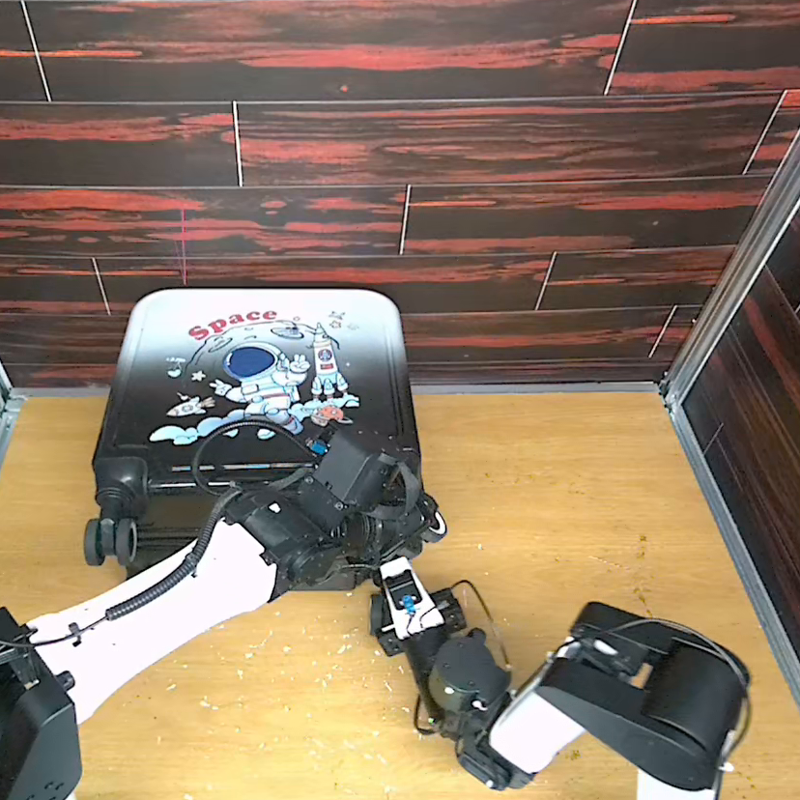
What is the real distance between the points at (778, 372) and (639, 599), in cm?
37.3
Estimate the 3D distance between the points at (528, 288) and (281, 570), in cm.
72.9
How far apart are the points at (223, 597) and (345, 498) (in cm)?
13.6
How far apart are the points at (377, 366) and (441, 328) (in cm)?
26.2
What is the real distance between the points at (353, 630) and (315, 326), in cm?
41.6
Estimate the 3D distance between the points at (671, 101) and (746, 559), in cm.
66.1
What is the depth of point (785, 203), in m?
0.957
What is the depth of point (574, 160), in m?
0.930
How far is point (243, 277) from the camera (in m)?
1.060
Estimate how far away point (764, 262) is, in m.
1.031
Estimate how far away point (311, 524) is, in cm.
58.9
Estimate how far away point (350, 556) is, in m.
0.658
